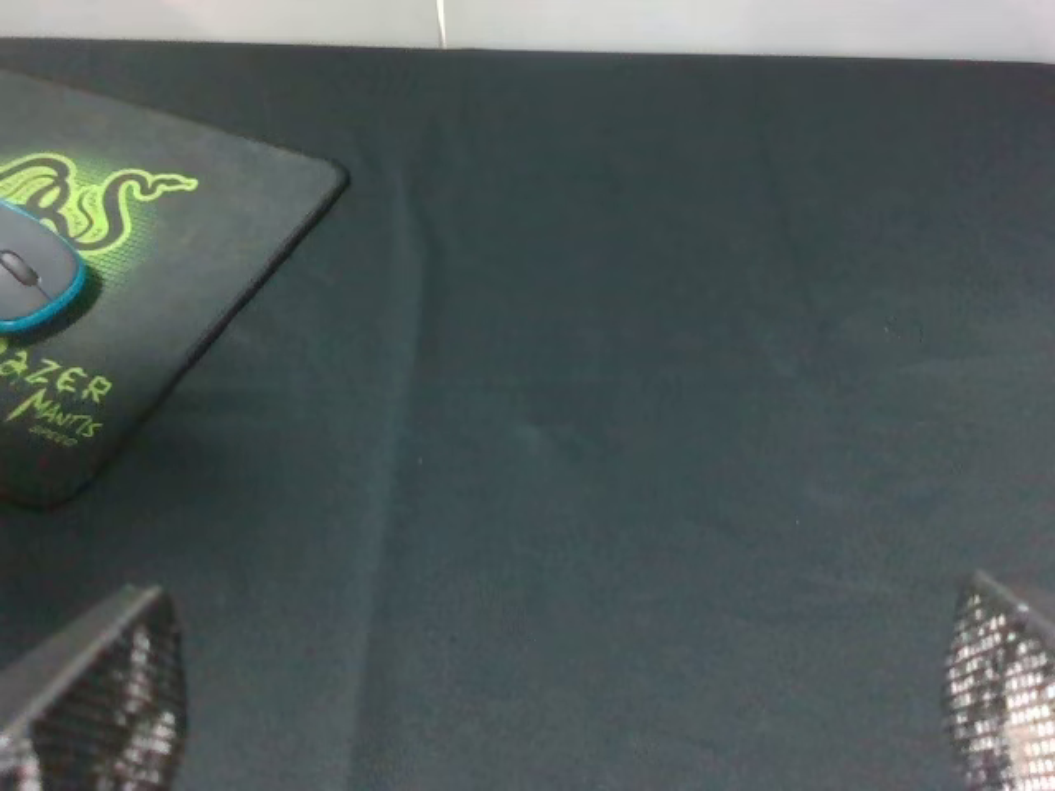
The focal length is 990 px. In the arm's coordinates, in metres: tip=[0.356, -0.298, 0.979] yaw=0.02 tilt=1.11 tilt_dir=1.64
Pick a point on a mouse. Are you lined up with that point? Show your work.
Mouse: pixel (42, 267)
Where the gripper would land if lowered vertically: below the picture
Error right in the picture ≈ -0.251 m
Error up in the picture ≈ 0.307 m
Picture right, in the arm's axes = (cos(yaw), sin(yaw)) = (cos(0.02), sin(0.02)) = (1.000, 0.020)
Picture up, in the arm's axes = (-sin(yaw), cos(yaw)) = (-0.020, 1.000)
Move = error right × picture right + error up × picture up = -0.251 × (1.000, 0.020) + 0.307 × (-0.020, 1.000) = (-0.257, 0.302) m
New position = tip + move = (0.356, -0.298) + (-0.257, 0.302) = (0.099, 0.004) m
Distance to move = √((-0.257)² + 0.302²) = 0.397 m
Lined up (within 0.02 m)? 0.397 ≥ 0.02, so no
